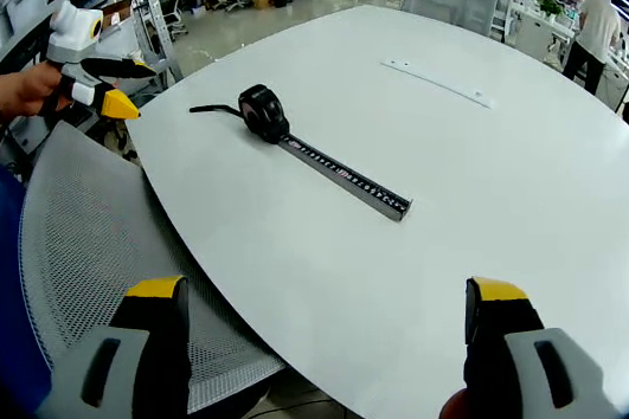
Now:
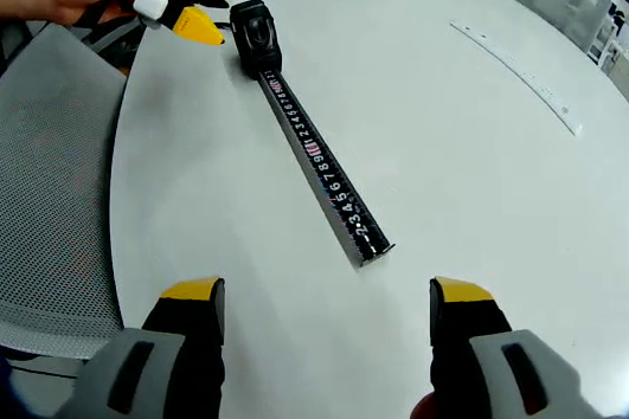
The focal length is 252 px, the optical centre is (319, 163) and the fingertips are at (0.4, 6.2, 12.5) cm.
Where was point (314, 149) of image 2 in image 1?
[344, 173]
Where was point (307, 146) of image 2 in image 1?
[340, 173]
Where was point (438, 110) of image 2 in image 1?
[397, 129]
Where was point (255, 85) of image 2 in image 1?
[277, 148]
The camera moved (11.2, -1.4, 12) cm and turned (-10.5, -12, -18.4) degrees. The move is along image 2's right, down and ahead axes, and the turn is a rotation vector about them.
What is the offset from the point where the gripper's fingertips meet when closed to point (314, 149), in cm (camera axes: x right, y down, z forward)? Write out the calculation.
Same point in image 1: (344, 173)
Lens distortion: small
Without the rotation = (344, 173) rotated by (10.5, 12, 18.4) degrees = (402, 143)
Parallax in x = 402 - 314 = 88 px
Pixels from centre = 402 - 319 = 83 px
Depth = (focal length · move right - pixels from centre · move ahead) / parallax = (252 · 11.2 - 83 · 12) / 88 = (2822.4 - 996) / 88 = 1826.4 / 88 = 20.8 cm
Right of the camera = (x - centre x) · depth / focal length = (314 - 319) · 20.8 / 252 = -0.4 cm
Down from the camera = (y - centre y) · depth / focal length = (149 - 163) · 20.8 / 252 = -1.2 cm
Offset = (right, down, depth) - fingertips = (-0.4, -1.2, 20.8) - (0.4, 6.2, 12.5) = (-0.8, -7.4, 8.3) cm
Between the fingers? no
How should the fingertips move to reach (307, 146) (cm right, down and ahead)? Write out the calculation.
Same point in image 1: (340, 173)
Lens distortion: small
Without the rotation = (340, 173) rotated by (10.5, 12, 18.4) degrees = (398, 142)
Parallax in x = 398 - 307 = 91 px
Pixels from centre = 398 - 319 = 79 px
Depth = (focal length · move right - pixels from centre · move ahead) / parallax = (252 · 11.2 - 79 · 12) / 91 = (2822.4 - 948) / 91 = 1874.4 / 91 = 20.6 cm
Right of the camera = (x - centre x) · depth / focal length = (307 - 319) · 20.6 / 252 = -1.0 cm
Down from the camera = (y - centre y) · depth / focal length = (146 - 163) · 20.6 / 252 = -1.4 cm
Offset = (right, down, depth) - fingertips = (-1.0, -1.4, 20.6) - (0.4, 6.2, 12.5) = (-1.4, -7.6, 8.1) cm
Between the fingers? no
